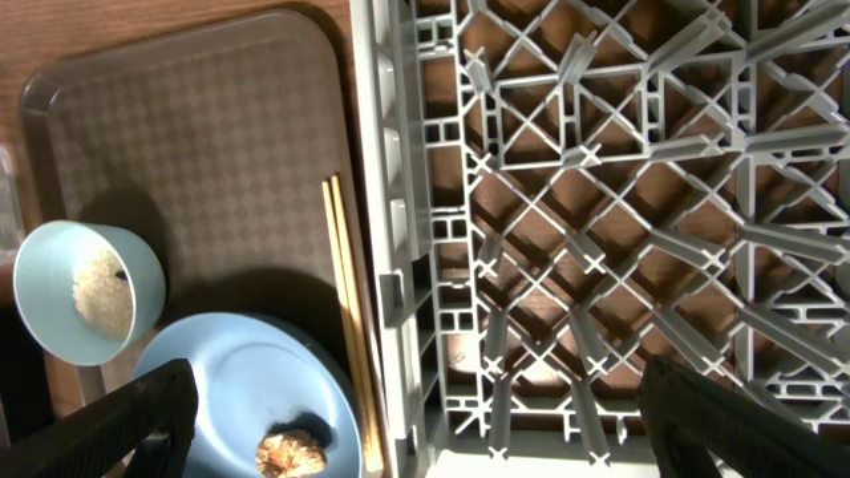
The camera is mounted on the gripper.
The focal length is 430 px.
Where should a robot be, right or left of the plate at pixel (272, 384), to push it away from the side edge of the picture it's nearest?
left
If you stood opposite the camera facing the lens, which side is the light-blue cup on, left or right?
right
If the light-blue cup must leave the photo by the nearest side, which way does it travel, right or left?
left
